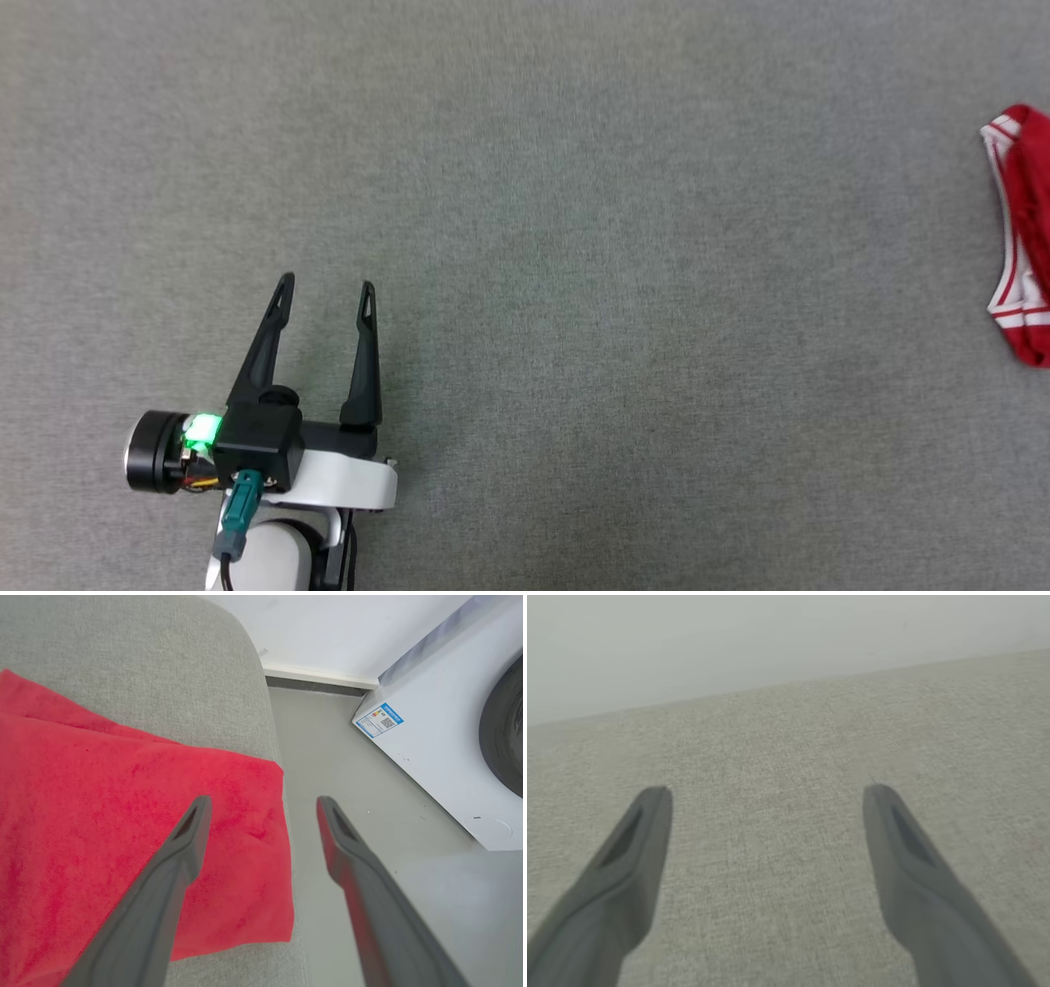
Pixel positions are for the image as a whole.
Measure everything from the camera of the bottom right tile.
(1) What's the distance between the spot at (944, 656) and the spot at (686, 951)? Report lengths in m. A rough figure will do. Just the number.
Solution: 0.52
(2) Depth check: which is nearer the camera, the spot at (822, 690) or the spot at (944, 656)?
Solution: spot at (822, 690)
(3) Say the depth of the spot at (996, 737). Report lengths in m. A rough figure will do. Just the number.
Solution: 0.27
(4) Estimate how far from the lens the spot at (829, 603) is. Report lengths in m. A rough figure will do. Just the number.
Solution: 0.52
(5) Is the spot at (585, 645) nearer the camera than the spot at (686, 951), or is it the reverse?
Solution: spot at (686, 951)
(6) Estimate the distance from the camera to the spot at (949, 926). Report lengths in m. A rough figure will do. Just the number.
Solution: 0.07
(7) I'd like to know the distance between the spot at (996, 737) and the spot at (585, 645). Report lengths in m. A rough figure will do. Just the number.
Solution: 0.42
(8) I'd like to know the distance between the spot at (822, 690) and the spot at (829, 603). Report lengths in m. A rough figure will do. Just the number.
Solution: 0.22
